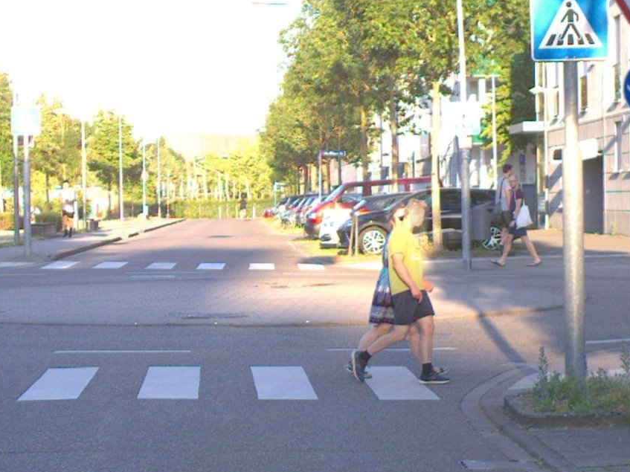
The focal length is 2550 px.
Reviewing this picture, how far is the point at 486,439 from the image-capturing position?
1768 cm

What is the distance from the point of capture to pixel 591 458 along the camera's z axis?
15801 mm

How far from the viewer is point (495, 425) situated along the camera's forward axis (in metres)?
19.0

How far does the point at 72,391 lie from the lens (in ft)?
71.6

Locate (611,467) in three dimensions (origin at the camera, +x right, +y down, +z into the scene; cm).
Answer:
(178, 138, 1530)

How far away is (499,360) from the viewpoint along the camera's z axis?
2613 cm

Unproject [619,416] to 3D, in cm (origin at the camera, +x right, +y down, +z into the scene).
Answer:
(211, 124, 1764)

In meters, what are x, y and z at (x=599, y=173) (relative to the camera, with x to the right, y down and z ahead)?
(8.67, -1.89, 77.81)

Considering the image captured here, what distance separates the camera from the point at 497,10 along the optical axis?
5516 cm

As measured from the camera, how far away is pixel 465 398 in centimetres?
2145

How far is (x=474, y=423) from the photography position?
62.9 feet

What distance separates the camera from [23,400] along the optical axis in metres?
21.1
